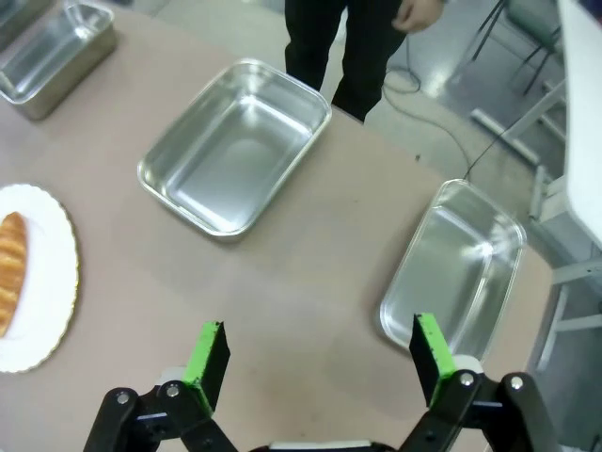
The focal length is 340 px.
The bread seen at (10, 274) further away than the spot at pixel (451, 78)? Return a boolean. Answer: False
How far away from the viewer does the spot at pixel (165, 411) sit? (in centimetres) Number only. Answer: 8.6
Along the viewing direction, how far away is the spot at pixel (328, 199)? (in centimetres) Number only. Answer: 37.0
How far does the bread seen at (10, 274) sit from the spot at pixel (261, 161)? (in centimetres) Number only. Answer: 31.4
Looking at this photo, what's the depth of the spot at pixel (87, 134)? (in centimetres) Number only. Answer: 35.4
